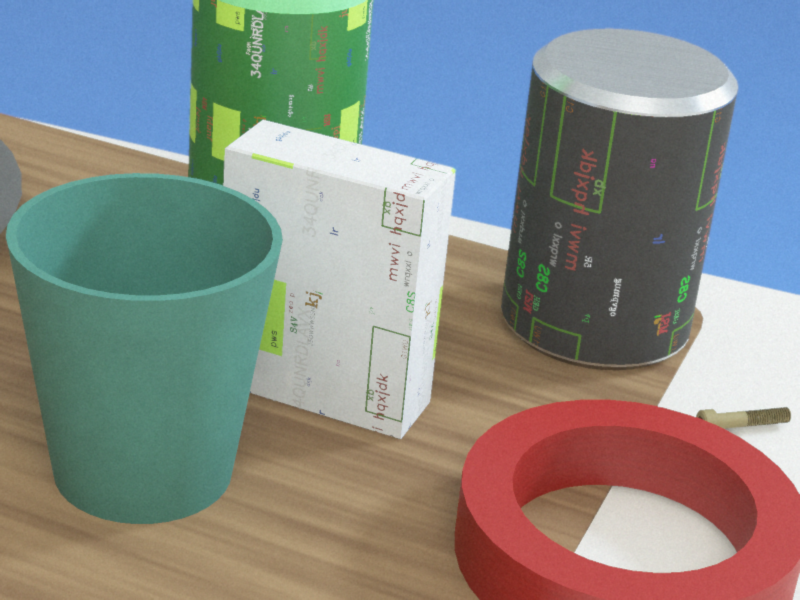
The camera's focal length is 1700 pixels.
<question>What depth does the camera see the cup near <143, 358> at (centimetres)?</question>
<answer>Around 49.1 centimeters.</answer>
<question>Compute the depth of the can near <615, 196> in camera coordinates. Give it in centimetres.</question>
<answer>59.6 centimeters or so.</answer>
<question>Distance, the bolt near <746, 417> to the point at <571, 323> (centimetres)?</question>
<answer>Roughly 7.1 centimeters.</answer>
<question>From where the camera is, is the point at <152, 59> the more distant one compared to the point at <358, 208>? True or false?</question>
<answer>True</answer>
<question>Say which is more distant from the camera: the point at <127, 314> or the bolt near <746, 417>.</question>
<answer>The bolt near <746, 417> is further.</answer>
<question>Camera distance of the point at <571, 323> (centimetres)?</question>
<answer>I'd say 62.4 centimeters.</answer>
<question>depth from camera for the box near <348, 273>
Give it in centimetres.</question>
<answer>Approximately 56.2 centimeters.</answer>
